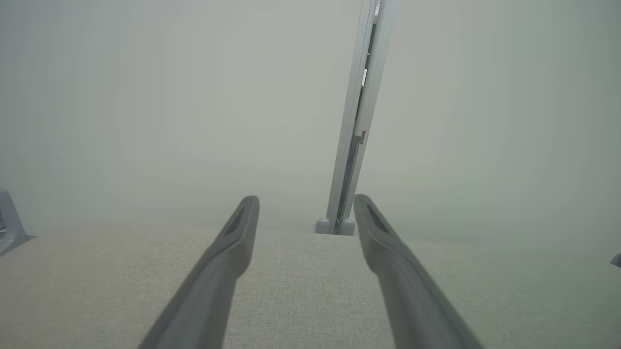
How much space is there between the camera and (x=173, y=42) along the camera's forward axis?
0.559 metres

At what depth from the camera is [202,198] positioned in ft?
2.291

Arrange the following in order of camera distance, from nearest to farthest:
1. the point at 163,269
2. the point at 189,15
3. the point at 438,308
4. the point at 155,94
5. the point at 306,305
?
the point at 438,308, the point at 306,305, the point at 163,269, the point at 189,15, the point at 155,94

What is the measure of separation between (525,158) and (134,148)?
1.110m

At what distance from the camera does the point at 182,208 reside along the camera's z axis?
2.323 feet

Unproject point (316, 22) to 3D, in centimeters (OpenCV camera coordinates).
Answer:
(1.1, -37.7, 55.4)

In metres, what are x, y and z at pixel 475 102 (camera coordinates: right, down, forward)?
(0.435, -0.213, 0.623)

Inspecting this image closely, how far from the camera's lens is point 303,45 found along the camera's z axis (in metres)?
0.570

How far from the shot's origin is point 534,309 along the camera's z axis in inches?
11.44

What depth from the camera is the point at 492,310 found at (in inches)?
11.10

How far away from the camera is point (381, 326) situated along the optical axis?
0.812 ft

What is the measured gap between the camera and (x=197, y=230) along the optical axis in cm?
39.5

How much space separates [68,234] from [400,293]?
486 mm

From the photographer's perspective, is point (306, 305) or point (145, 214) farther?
point (145, 214)

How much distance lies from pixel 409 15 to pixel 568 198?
752 millimetres

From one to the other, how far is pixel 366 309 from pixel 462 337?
0.245 meters

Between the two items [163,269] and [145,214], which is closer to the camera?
[163,269]

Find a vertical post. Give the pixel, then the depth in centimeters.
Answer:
(359, 117), 64.0 centimeters
